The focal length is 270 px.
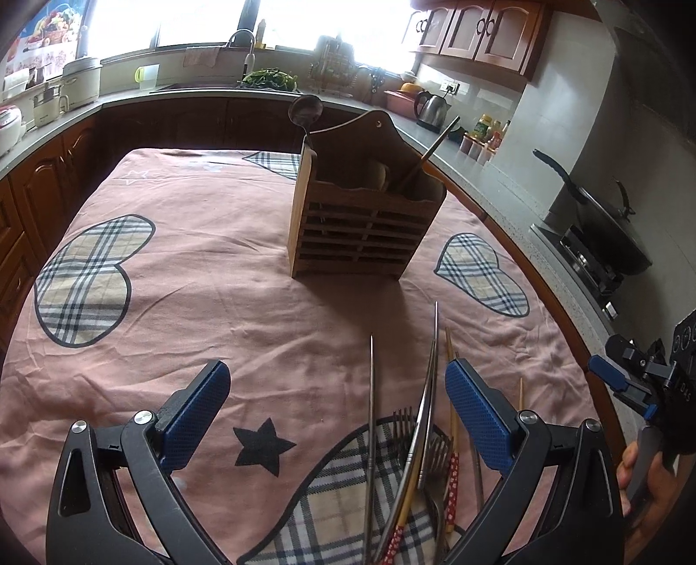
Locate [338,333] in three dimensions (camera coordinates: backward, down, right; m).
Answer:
(-0.257, 0.047, 0.003)

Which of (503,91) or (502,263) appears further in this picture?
(503,91)

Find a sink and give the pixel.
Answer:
[197,87]

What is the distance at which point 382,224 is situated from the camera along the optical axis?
0.888ft

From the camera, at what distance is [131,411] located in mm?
144

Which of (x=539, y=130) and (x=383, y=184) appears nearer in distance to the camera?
(x=383, y=184)

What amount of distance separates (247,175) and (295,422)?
1.353 feet

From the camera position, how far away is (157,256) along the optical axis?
0.26 m

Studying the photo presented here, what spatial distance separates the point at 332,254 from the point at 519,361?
0.28m

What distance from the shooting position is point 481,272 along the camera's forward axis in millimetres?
405

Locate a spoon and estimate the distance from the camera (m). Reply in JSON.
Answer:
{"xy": [305, 111], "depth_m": 0.212}

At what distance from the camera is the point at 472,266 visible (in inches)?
16.14

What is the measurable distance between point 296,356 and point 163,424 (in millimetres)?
167

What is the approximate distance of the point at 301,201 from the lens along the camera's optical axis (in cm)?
24.7

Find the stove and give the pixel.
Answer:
(582, 255)

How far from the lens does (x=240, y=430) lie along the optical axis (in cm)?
16.8

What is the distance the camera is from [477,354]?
0.28m

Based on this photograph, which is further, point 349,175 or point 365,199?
point 349,175

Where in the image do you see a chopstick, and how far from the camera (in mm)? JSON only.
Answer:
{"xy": [435, 147], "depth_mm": 275}

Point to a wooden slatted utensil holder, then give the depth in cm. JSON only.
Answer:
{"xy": [365, 217], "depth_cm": 25.8}

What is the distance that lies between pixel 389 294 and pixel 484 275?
207mm

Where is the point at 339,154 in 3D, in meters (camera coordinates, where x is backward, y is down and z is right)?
(-0.257, -0.137, 0.005)
